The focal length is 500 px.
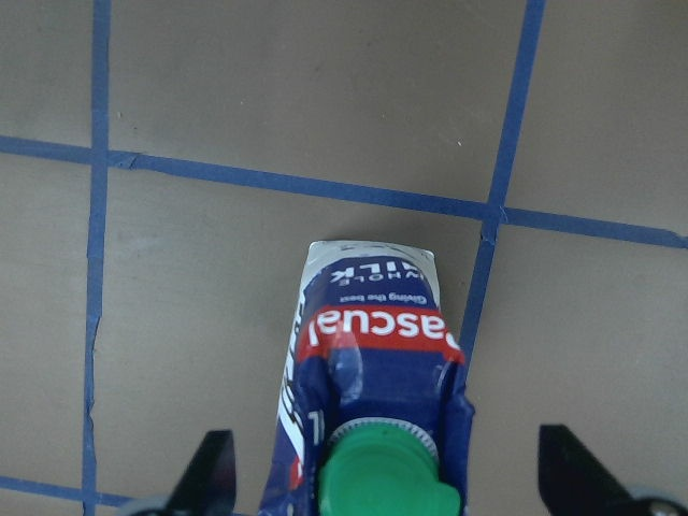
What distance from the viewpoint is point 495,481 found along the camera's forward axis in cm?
33.3

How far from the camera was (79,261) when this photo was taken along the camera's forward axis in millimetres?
312

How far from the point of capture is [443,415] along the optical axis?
0.133 m

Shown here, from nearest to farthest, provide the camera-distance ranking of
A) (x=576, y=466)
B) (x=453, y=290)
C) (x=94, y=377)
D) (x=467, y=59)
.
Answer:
1. (x=576, y=466)
2. (x=467, y=59)
3. (x=453, y=290)
4. (x=94, y=377)

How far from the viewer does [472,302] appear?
30.7 centimetres

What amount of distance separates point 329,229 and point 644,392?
0.223m

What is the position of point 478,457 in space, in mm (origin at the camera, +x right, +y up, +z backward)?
(87, -131, -329)

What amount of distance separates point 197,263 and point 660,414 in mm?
308

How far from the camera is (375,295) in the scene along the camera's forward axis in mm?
155

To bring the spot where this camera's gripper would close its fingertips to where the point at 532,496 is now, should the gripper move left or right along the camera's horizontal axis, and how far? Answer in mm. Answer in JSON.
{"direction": "right", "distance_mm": 35}

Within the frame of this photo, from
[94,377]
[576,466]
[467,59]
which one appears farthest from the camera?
[94,377]

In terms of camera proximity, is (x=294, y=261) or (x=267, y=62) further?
(x=294, y=261)

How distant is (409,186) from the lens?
0.960 ft

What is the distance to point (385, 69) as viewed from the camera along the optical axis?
27.9 centimetres

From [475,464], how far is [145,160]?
0.284 m

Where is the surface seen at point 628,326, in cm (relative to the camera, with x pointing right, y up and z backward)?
(17.2, -4.2, -30.5)

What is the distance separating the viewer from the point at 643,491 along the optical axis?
1.075 ft

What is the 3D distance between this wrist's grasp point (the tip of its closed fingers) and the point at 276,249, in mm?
167

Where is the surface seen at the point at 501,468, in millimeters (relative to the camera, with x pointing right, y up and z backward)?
(102, -139, -330)

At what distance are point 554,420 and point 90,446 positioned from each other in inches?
12.23

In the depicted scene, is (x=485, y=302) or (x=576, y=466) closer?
(x=576, y=466)

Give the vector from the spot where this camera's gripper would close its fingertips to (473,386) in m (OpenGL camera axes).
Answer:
(0.069, -0.024, -0.159)

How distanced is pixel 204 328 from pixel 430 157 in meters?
0.175

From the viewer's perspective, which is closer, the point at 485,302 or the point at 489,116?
the point at 489,116

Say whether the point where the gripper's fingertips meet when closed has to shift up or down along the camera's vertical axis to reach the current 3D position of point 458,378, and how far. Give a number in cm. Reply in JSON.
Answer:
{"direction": "up", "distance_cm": 2.5}

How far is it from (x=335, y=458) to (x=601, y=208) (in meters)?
0.238

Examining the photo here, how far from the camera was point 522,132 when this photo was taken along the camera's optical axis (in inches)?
11.13
